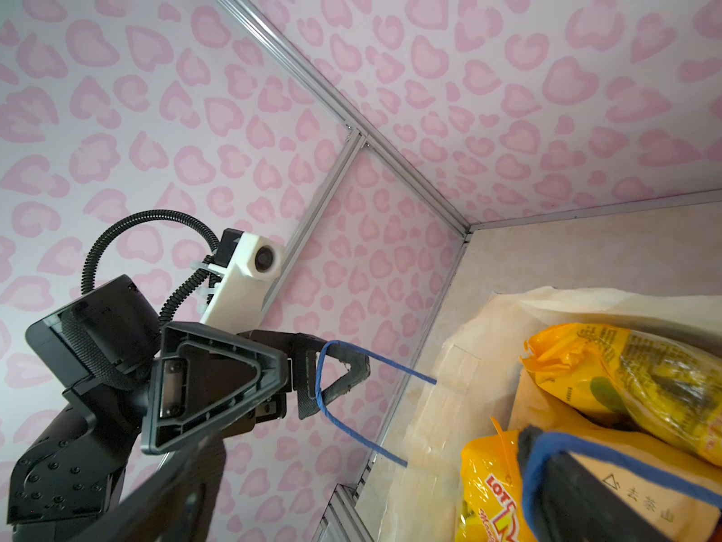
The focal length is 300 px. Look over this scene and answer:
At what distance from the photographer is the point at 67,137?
0.528 meters

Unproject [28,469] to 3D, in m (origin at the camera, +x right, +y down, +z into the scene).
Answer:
(-0.234, 0.130, 0.217)

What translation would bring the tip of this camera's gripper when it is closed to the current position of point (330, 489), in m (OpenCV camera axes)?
(-0.075, 0.456, 0.656)

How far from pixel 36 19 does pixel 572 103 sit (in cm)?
86.4

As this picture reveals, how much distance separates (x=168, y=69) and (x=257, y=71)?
0.541ft

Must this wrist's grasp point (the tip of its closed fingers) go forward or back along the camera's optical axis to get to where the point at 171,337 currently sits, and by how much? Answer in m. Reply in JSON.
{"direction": "forward", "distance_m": 0.084}

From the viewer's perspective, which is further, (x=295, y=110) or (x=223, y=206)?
(x=295, y=110)

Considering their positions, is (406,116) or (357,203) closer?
(406,116)

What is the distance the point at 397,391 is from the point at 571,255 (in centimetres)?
51.4

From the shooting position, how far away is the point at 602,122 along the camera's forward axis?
45.7 centimetres

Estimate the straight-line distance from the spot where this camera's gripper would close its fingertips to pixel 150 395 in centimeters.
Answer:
13.9

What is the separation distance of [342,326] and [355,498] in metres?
0.382

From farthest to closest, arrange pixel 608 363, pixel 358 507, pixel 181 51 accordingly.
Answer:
1. pixel 358 507
2. pixel 181 51
3. pixel 608 363

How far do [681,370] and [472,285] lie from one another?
0.551 metres

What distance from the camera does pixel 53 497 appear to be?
0.221 metres

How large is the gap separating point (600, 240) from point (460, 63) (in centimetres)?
37.9

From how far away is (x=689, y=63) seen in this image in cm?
35.3

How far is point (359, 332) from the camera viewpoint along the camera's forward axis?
778 millimetres

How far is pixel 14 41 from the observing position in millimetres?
496

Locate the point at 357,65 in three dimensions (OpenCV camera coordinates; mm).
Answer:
(-6, -388, 613)

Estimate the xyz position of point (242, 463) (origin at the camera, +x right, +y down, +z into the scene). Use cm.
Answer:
(-25.6, 39.0, 65.9)

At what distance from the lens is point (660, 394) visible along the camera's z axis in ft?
0.629

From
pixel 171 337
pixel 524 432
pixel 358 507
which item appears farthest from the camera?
pixel 358 507

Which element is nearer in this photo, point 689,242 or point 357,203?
point 689,242

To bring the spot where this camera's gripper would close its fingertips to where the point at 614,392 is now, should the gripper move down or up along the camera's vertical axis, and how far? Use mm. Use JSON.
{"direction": "down", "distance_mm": 34}

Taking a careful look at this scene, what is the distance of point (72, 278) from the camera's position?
534mm

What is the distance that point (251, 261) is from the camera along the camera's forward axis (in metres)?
0.234
